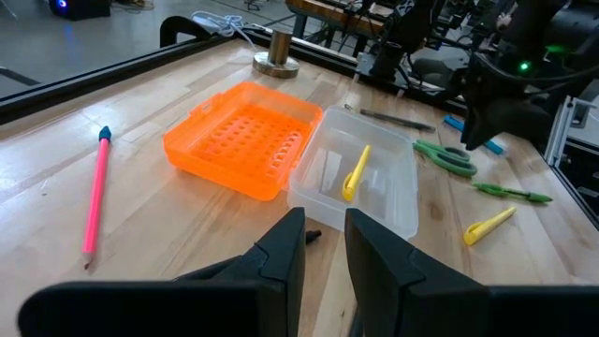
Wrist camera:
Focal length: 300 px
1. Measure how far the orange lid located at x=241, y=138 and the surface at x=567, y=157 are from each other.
734mm
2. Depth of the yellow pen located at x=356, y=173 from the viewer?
373mm
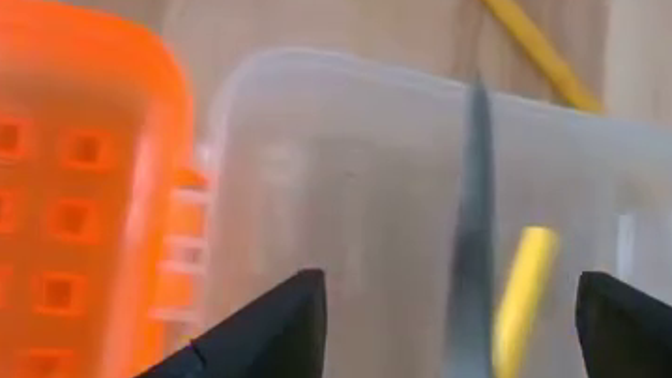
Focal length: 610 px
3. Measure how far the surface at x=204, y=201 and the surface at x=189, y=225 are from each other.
5mm
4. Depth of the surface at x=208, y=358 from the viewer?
74mm
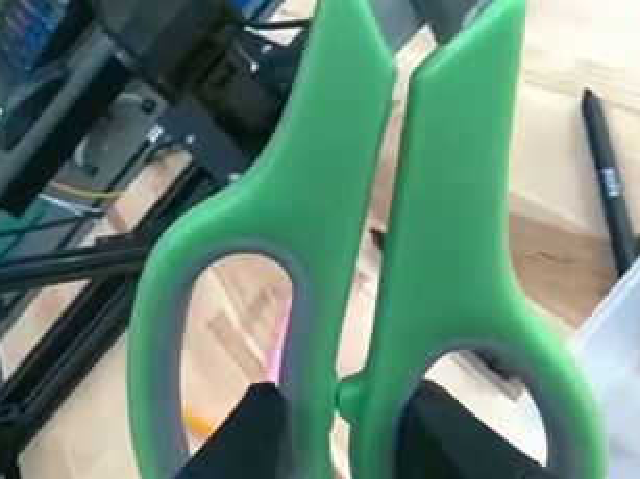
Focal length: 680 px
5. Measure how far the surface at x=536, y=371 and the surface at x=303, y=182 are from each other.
43mm
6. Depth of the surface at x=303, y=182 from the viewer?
88mm
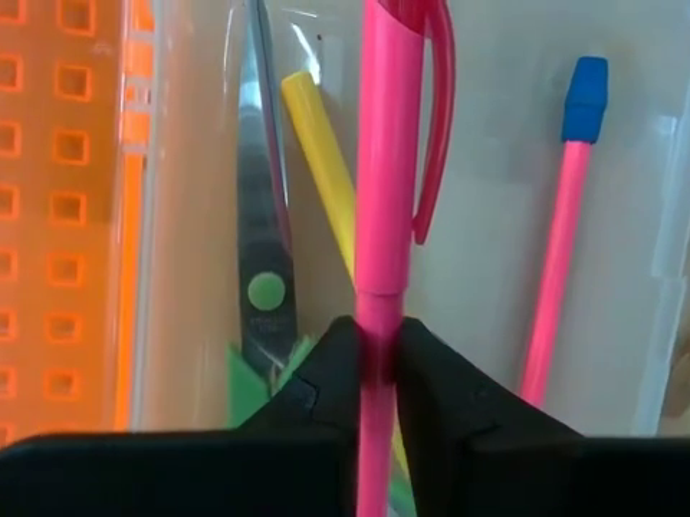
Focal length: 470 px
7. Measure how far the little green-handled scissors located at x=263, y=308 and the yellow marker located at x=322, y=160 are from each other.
44mm
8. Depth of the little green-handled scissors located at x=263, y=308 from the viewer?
129mm
